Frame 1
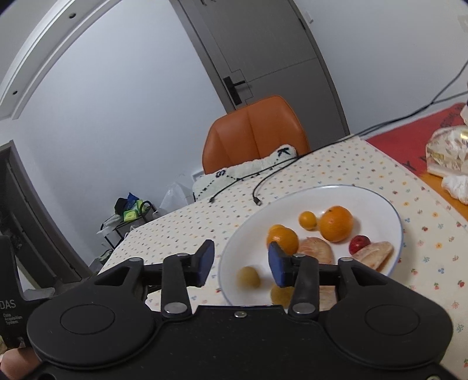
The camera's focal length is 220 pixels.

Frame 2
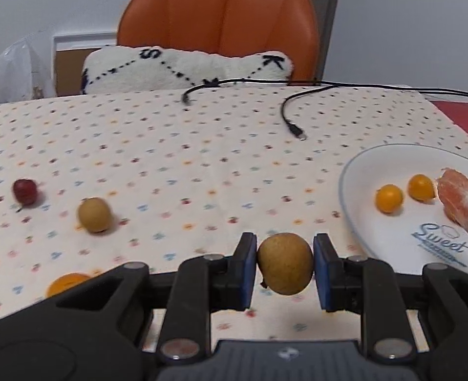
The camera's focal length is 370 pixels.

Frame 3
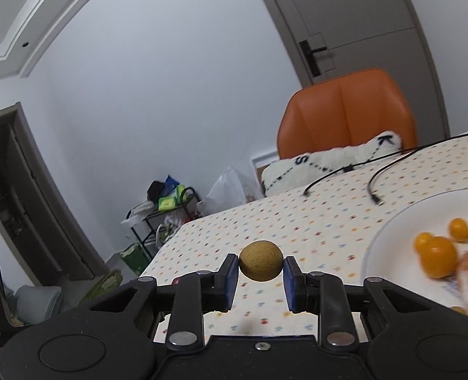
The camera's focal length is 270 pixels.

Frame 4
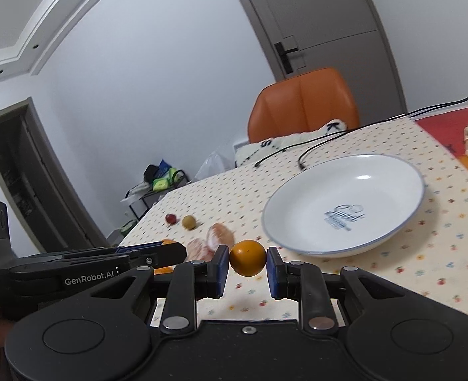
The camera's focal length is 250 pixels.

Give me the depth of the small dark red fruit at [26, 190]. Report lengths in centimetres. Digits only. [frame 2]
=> 27.1
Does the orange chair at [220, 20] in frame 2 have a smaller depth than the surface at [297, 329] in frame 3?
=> No.
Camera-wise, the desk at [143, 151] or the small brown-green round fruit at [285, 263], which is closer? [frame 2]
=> small brown-green round fruit
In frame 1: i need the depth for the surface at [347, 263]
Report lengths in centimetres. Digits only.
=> 8.6
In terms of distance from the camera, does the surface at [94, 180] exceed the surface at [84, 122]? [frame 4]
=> Yes.
